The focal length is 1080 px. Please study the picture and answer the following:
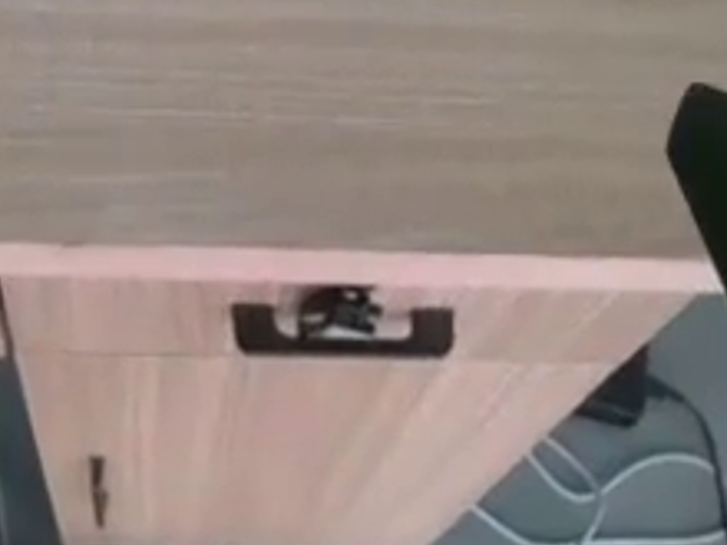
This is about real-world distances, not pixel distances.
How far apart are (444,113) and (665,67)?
106 mm

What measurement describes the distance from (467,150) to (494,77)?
40 millimetres

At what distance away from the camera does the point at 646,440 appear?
1.208 meters

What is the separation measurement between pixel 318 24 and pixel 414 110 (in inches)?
2.23

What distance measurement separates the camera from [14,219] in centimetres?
39.6

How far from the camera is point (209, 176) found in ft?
1.388

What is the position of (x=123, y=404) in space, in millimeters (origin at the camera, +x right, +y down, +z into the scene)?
(-146, 80, 649)

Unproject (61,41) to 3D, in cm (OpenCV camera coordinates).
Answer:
(-12.7, -9.7, 43.4)

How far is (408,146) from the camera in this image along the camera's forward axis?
1.476 ft

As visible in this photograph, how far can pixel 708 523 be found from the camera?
3.985 feet

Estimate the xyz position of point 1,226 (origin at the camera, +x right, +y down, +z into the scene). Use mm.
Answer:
(-137, -17, 394)

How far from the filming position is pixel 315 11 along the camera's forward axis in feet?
1.541

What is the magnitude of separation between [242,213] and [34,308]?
14.8 cm

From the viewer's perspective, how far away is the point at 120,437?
0.699 m

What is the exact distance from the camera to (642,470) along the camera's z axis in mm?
1215

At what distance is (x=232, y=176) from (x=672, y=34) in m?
0.215

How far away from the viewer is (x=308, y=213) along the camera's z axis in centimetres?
42.7
